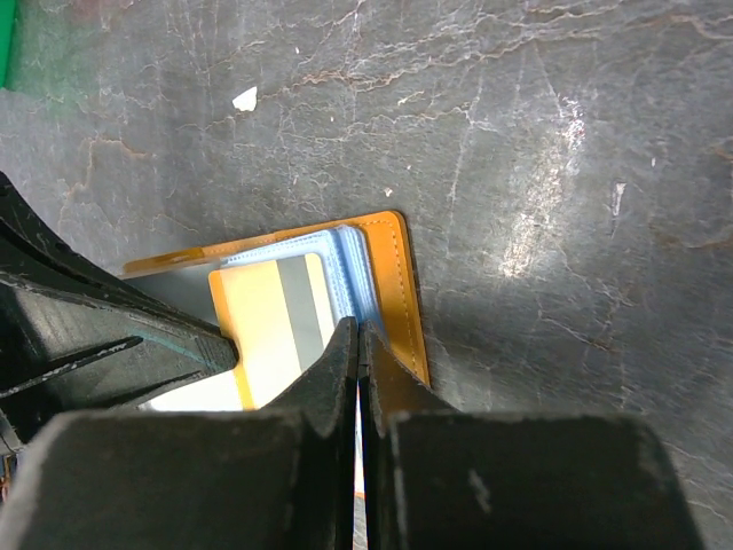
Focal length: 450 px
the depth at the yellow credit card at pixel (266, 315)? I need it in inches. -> 6.8 in
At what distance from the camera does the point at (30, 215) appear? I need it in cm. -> 17.8 cm
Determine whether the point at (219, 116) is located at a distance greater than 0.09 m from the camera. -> yep
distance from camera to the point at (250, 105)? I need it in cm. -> 17.9 cm
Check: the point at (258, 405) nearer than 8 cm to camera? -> nope
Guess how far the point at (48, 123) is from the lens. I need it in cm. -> 33.8 cm
